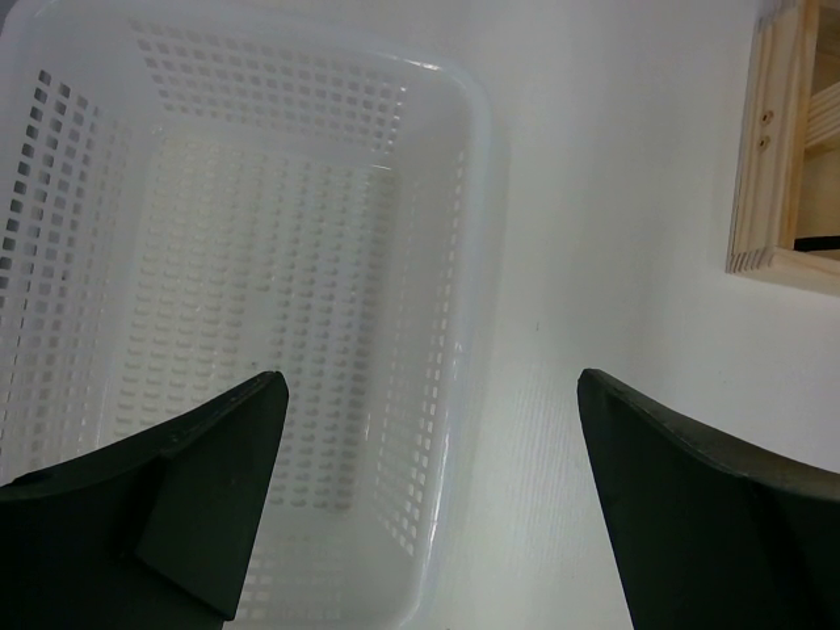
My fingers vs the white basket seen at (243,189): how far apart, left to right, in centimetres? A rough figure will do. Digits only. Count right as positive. -14
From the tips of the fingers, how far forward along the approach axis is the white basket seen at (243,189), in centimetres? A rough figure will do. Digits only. 23
